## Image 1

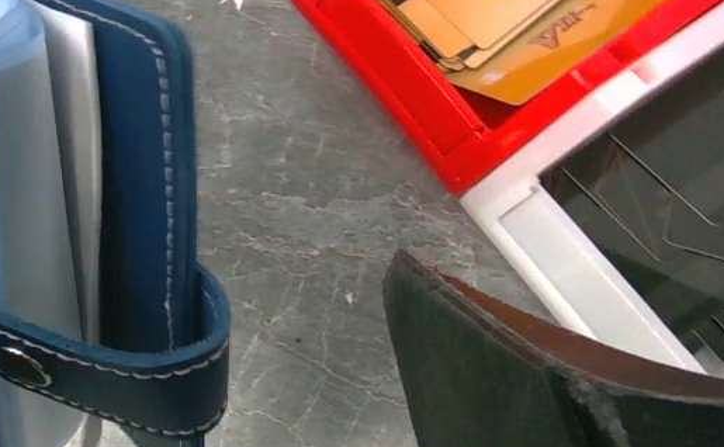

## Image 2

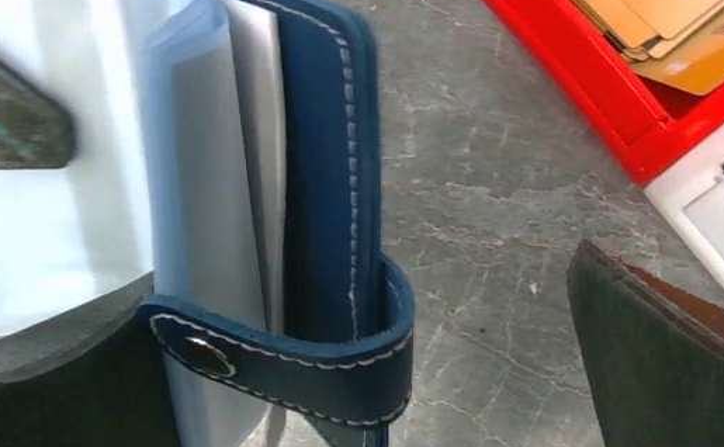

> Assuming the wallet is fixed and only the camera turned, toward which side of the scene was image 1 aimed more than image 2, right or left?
right
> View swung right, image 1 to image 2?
no
